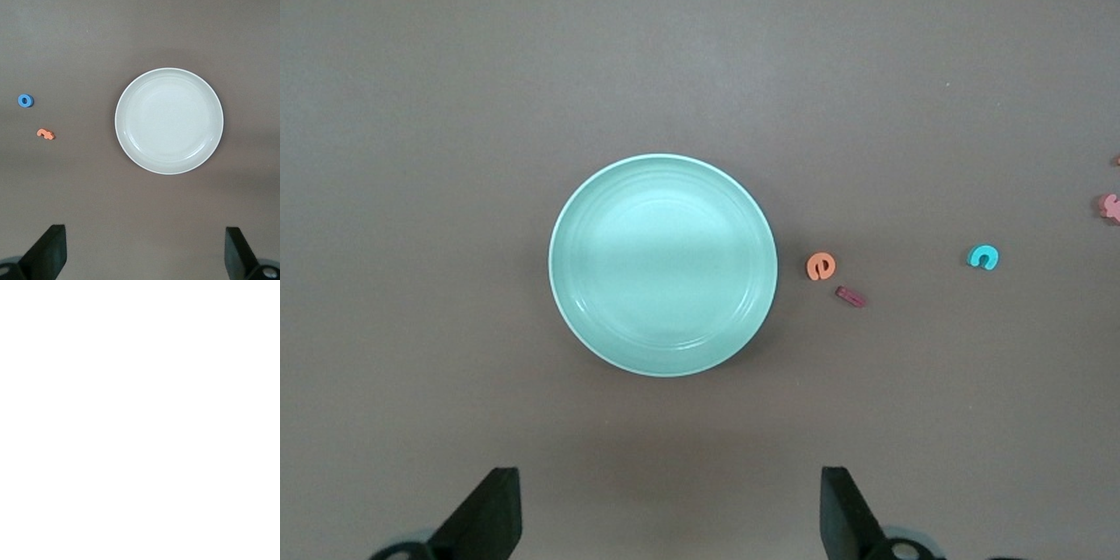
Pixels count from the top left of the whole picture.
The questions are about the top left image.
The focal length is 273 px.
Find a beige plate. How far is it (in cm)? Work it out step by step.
Pixel: (170, 120)
Edge pixels: (114, 121), (223, 121)
Size in pixels = 223 − 114 = 109 px
Actual size ≈ 19.9 cm
Depth = focal length × actual size ÷ size in pixels = 273 × 19.9 ÷ 109 = 49.8 cm
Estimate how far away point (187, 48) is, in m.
0.489
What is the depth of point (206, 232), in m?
0.571
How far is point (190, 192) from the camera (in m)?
0.552
